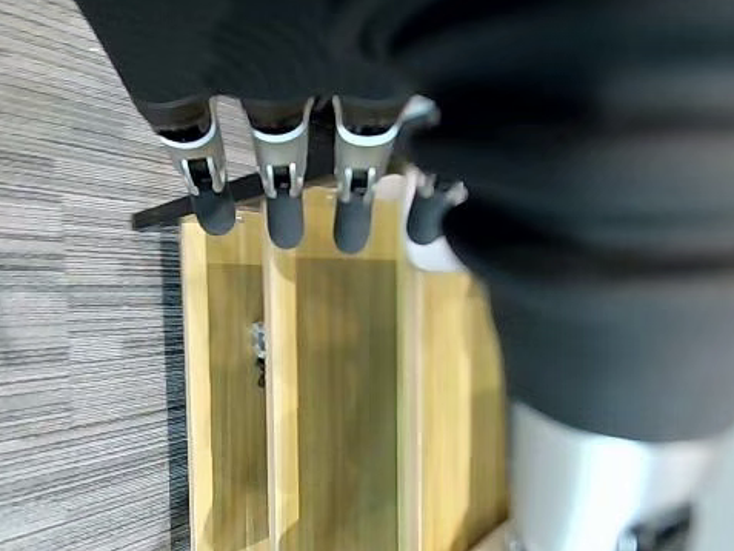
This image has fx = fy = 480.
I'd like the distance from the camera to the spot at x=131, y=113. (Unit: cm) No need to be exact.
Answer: I'd say 70 centimeters.
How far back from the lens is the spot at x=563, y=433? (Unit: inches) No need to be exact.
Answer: Somewhere near 3 inches.
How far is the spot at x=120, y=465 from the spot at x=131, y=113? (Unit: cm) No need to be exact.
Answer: It comes to 50 centimeters.
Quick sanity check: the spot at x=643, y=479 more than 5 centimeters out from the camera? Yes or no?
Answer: Yes.
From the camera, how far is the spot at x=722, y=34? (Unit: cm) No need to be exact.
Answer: Around 5 centimeters.
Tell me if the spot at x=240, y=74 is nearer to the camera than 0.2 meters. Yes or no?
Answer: Yes.
